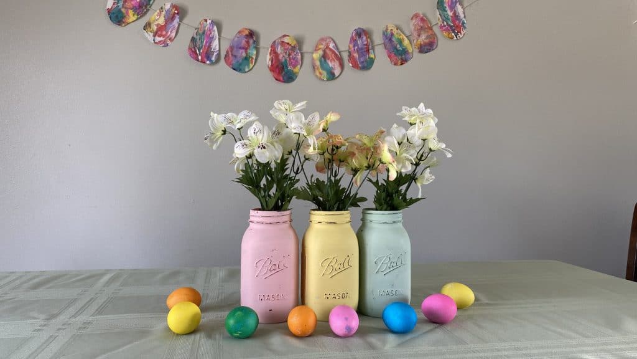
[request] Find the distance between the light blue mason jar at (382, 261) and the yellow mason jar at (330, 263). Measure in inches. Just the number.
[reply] 3.5
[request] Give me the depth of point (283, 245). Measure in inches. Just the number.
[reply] 38.4
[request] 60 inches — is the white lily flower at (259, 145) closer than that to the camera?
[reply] Yes.
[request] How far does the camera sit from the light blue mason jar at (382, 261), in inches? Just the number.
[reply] 39.3
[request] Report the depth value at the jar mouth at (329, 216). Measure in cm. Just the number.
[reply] 98.6
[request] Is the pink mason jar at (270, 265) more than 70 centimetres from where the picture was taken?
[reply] Yes.
